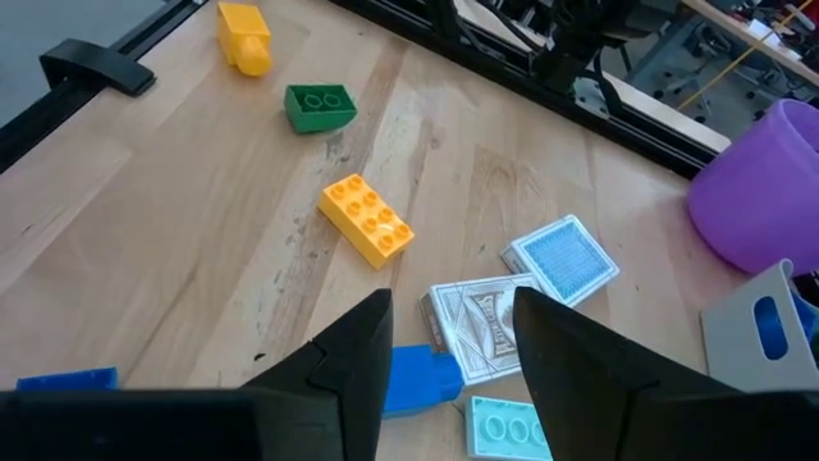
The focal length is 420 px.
Quick one: tapping the green brick located at (320,108) to move it nearer the patterned card located at (465,306). left or right side, as seen in the image? Left.
If the photo were rotated 90 degrees clockwise, would the patterned card located at (465,306) appear below or above the green brick located at (320,108)? Below.
